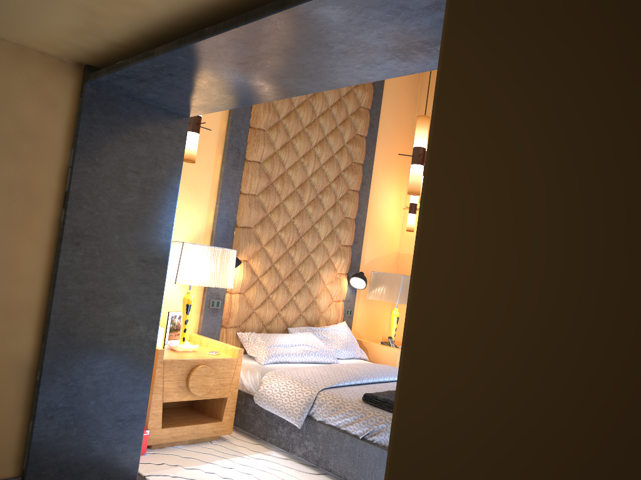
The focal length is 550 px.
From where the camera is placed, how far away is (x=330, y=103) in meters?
5.48

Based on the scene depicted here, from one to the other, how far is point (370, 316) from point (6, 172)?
14.4ft

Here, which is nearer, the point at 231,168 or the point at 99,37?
the point at 99,37

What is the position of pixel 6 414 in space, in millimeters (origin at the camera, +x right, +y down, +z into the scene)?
(-1460, 759, 2581)

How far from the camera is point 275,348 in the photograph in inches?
184

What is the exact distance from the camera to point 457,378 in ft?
1.59

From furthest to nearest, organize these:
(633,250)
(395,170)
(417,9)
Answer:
(395,170) > (417,9) > (633,250)

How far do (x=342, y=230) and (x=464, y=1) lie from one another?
5183mm

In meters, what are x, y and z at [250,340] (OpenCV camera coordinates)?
(-0.60, 0.77, 4.79)

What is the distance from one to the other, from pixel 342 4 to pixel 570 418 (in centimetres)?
141

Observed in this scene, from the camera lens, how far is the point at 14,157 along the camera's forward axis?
253cm

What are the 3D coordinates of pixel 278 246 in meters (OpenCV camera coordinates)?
(-0.38, -0.05, 5.11)

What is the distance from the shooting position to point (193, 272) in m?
3.95

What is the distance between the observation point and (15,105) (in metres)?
2.52

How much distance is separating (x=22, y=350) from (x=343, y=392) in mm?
2062

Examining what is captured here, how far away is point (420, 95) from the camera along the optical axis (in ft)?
21.6

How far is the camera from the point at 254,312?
5013 mm

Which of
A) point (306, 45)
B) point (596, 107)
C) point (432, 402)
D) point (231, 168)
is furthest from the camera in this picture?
point (231, 168)

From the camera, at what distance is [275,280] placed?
5.12m

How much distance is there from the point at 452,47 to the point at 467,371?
0.30 m

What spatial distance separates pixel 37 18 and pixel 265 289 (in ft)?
10.5

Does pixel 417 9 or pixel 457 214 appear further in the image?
pixel 417 9
